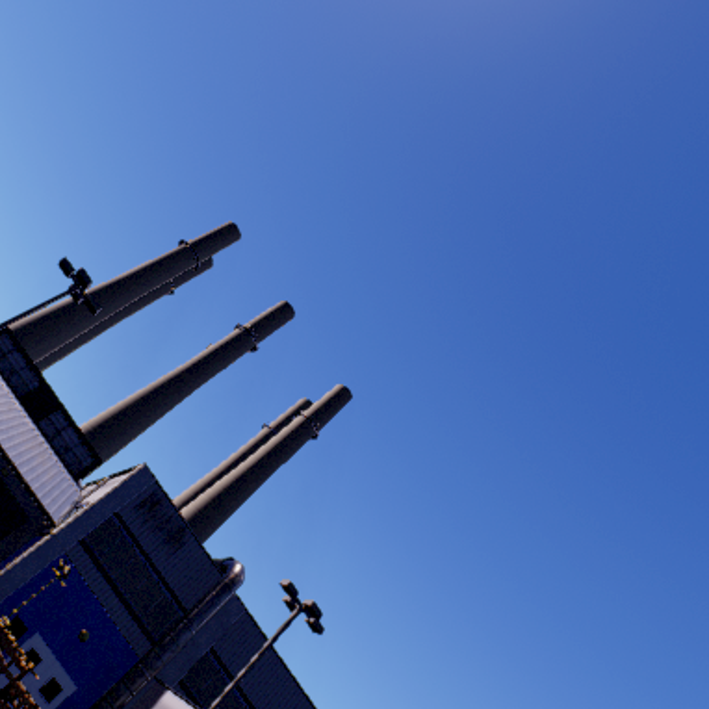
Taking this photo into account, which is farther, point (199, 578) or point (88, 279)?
point (199, 578)

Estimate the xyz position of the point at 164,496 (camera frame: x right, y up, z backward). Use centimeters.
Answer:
(-977, -702, -3031)

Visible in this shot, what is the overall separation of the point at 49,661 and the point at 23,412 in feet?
45.2

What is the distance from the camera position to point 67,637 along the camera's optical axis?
87.6 feet

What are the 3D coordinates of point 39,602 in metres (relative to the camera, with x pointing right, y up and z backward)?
(-13.90, -10.70, -26.38)

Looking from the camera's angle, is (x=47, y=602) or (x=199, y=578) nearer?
(x=47, y=602)

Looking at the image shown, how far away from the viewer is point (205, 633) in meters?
29.8

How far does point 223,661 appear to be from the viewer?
30.2 meters

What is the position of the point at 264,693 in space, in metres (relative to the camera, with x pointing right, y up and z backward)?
(-4.66, -16.56, -31.01)

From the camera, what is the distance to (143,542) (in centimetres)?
2930

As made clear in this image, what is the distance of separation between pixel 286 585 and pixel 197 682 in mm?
9516

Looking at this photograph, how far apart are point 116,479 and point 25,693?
1563cm

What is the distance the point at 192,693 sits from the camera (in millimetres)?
29121

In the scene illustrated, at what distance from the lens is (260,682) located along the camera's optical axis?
102 ft

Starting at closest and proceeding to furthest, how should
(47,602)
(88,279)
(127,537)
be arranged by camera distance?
(88,279) → (47,602) → (127,537)

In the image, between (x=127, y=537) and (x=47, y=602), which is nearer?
(x=47, y=602)

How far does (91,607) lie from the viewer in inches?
1082

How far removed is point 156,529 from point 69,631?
542cm

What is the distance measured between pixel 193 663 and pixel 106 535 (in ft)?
23.9

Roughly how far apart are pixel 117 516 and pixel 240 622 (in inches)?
325

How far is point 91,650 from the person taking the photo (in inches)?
1068

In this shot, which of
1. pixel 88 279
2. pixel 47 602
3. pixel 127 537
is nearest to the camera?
pixel 88 279

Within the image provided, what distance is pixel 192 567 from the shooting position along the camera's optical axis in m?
30.3
